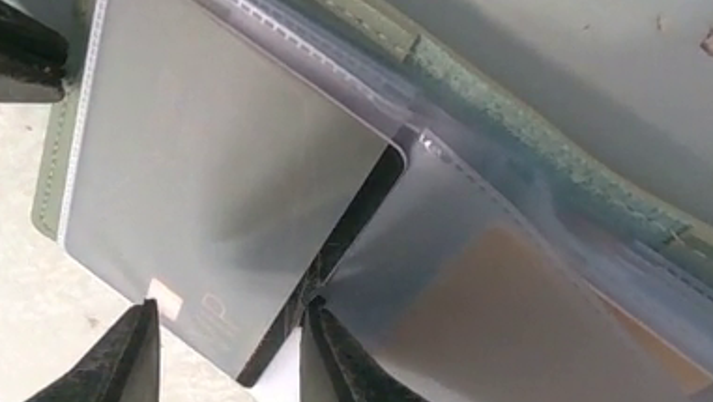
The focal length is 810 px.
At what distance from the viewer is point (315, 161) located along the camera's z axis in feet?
0.425

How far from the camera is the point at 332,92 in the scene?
12.2cm

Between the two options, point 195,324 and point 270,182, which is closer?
point 270,182

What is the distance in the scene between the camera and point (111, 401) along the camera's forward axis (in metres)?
0.093

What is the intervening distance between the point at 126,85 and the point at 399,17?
50mm

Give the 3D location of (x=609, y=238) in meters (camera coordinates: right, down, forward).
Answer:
(0.036, 0.006, 0.124)

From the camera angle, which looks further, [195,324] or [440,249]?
[195,324]

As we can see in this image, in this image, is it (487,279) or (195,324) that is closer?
(487,279)

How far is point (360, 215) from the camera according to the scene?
13.2 centimetres

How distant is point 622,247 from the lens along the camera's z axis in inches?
4.89

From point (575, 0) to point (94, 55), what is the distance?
0.258ft

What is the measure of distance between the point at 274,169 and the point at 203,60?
0.83 inches

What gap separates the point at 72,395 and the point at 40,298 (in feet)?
0.432

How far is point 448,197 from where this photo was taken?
0.407 ft

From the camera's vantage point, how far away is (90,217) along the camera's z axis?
0.164 metres

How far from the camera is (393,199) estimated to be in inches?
5.02

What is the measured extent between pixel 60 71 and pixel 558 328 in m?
0.099

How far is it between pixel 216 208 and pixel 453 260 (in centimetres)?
4.4

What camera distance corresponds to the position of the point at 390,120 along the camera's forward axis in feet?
0.394

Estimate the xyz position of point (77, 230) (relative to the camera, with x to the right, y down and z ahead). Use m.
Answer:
(-0.061, 0.006, 0.169)

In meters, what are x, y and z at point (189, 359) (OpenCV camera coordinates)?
(-0.042, 0.040, 0.200)
